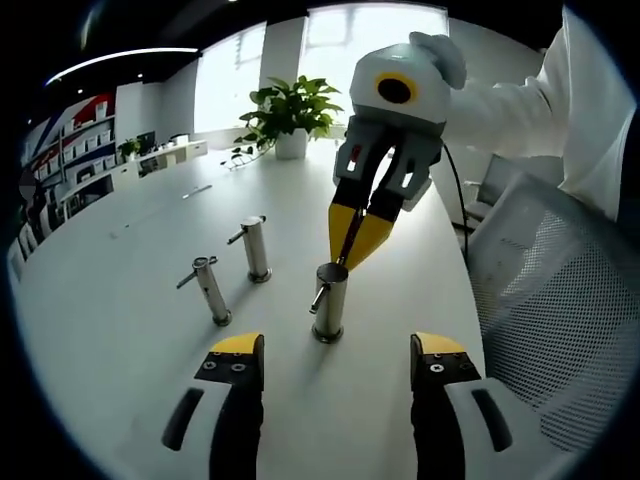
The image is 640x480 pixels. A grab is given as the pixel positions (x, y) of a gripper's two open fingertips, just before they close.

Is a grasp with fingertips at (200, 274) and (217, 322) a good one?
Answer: Yes

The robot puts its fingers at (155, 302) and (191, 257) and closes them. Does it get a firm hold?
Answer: No

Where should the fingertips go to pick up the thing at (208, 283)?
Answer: [[195, 282], [230, 305]]

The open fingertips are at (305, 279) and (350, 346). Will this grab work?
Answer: Yes

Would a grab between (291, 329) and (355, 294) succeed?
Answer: Yes

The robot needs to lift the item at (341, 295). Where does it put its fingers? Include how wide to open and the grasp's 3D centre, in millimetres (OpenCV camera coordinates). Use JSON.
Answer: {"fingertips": [[307, 293], [351, 319]], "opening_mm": 39, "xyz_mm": [-4, 43, 144]}

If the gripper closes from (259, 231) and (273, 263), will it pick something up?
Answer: Yes

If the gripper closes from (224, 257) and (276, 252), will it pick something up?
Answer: Yes

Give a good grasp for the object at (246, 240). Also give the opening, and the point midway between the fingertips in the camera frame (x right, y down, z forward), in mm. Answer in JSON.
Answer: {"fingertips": [[217, 268], [279, 236]], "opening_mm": 75, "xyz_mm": [-79, 6, 191]}

